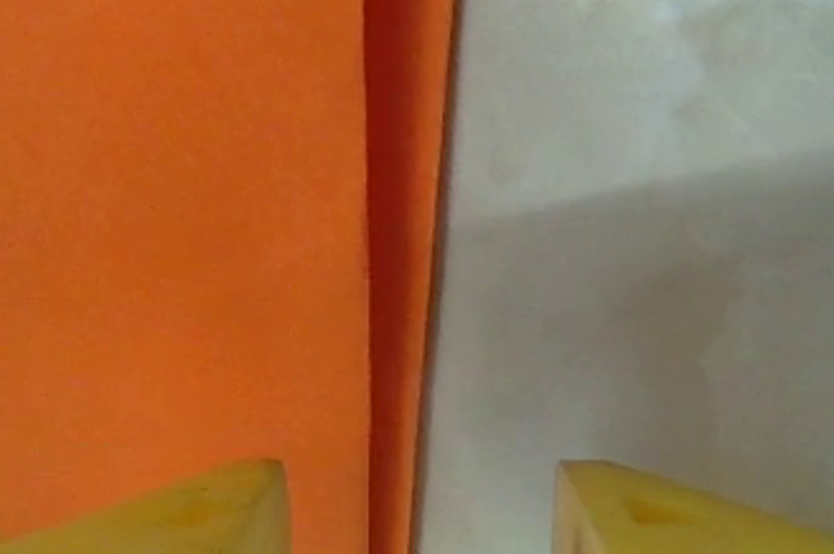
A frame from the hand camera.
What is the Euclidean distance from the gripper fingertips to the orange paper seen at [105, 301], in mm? 51 millimetres.
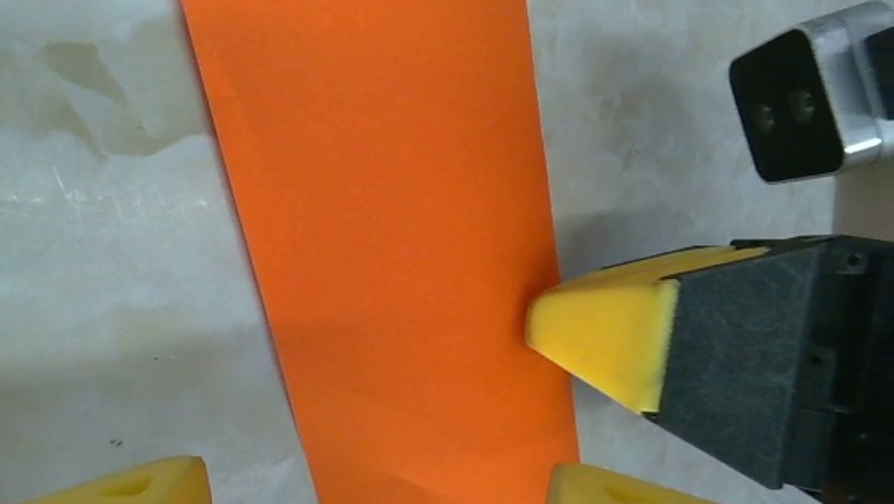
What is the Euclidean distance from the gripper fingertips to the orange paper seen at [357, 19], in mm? 106 millimetres.
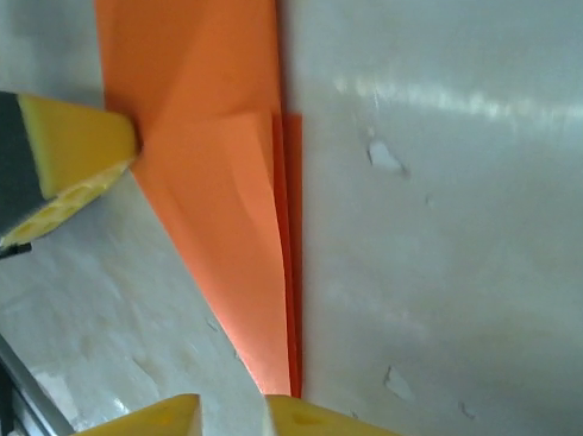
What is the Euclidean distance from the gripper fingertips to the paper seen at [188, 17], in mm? 117 millimetres.
